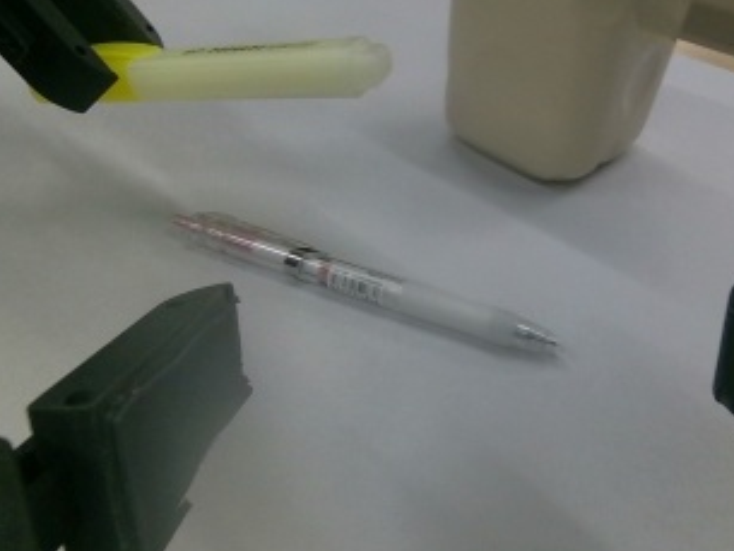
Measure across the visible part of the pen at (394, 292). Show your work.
Physical size ≈ 14.5 cm
Endpoints: (175, 217), (557, 348)
Size in pixels = sqrt((557 - 175)^2 + (348 - 217)^2) = 404 px
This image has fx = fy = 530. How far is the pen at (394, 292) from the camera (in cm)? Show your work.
Depth = focal length * physical size / size in pixels = 530 * 14.5 / 404 = 19.0 cm
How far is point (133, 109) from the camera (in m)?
0.269
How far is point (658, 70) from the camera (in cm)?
22.5
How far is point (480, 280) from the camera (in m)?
0.190
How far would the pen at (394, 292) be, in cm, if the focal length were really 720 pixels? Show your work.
Depth = focal length * physical size / size in pixels = 720 * 14.5 / 404 = 25.8 cm
